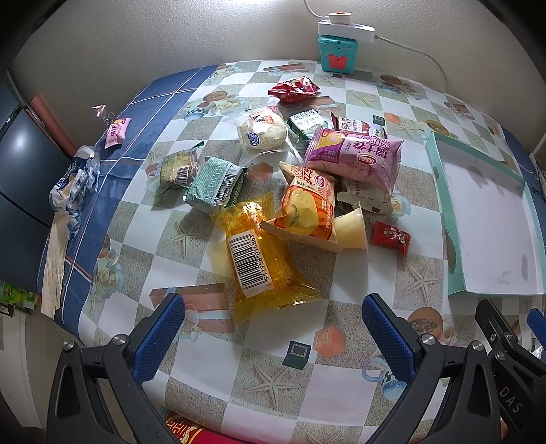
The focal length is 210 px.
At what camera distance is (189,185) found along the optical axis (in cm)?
24.2

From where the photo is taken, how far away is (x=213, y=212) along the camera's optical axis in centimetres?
21.4

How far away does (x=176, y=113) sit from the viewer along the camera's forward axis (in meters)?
0.34

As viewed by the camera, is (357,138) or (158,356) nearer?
(158,356)

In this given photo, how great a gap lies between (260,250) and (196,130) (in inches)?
9.97

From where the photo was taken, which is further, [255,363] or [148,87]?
[148,87]

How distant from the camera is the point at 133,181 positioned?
274 mm

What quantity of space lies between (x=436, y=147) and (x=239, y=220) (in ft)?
0.89

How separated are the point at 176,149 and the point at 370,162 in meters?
0.28

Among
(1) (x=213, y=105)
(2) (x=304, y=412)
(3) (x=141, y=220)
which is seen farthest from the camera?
(1) (x=213, y=105)

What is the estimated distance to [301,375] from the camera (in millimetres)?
155

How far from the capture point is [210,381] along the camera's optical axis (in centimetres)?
15.9

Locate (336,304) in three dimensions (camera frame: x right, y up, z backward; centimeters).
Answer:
(5.9, -6.4, -17.8)

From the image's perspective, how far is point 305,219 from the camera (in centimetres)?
16.3

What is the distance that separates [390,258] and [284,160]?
0.17 metres

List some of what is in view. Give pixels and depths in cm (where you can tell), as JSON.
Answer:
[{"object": "crumpled wrapper", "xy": [73, 186]}, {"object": "purple packet", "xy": [355, 157], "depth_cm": 17.6}, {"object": "pink packet", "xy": [118, 132], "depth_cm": 31.1}, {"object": "red bag", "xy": [293, 89], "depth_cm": 26.2}, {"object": "orange packet", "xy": [307, 212], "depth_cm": 16.5}, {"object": "barcode", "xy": [261, 258], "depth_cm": 16.4}]

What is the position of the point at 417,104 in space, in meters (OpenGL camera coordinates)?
(0.290, 0.260, -0.281)

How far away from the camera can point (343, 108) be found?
281 mm
